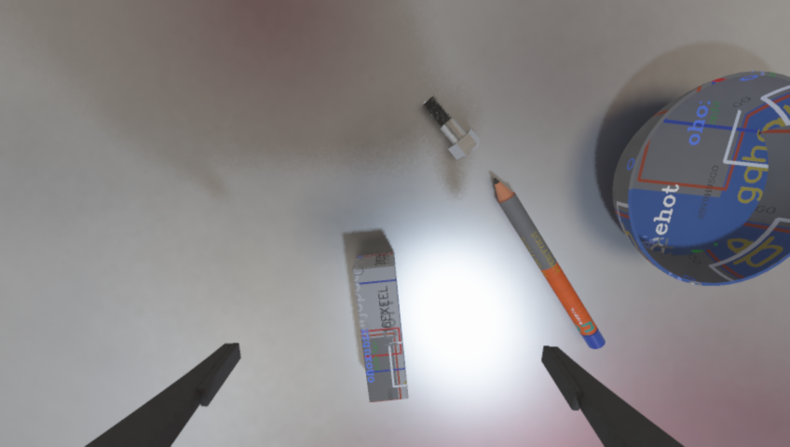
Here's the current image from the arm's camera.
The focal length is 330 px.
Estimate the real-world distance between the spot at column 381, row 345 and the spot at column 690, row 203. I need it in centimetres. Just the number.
17.6
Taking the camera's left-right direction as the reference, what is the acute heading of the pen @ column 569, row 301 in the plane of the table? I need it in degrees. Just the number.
55
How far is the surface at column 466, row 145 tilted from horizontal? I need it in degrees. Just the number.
1
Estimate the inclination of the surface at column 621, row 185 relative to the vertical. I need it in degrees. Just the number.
17
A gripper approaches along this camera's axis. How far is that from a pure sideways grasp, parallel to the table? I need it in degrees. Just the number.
78
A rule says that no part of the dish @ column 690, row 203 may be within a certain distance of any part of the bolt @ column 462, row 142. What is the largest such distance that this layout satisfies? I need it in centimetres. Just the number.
6.7
